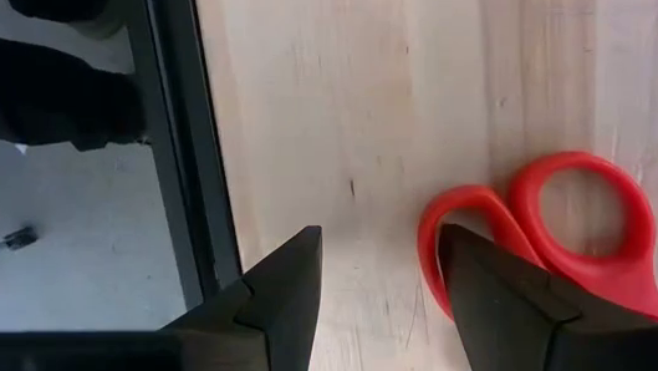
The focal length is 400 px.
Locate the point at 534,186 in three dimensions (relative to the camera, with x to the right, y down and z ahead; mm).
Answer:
(49, 0, 94)

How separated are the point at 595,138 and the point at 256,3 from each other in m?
0.088

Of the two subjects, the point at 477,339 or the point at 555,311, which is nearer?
the point at 555,311

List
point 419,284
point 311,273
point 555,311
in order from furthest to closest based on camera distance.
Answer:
point 419,284, point 311,273, point 555,311

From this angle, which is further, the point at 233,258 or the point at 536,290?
the point at 233,258

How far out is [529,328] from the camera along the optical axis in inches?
2.71

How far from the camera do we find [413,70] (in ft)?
0.314

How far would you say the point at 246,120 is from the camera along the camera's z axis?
10.6 centimetres

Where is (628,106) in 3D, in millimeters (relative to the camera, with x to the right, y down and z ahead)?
(70, -18, 89)

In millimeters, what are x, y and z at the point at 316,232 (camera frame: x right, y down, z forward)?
(-3, 12, 101)

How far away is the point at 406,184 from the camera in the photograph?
10.3cm

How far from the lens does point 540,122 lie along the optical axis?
0.306ft

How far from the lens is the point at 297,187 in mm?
108

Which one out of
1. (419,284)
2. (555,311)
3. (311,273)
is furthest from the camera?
(419,284)

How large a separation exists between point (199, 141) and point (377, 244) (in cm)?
5.5

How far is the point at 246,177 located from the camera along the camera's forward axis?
0.110 m

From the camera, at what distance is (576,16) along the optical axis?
0.283 ft

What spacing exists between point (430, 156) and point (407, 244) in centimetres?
2.4

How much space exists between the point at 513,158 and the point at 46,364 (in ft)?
0.309

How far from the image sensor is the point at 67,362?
3.7 centimetres

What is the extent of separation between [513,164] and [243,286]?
0.069m
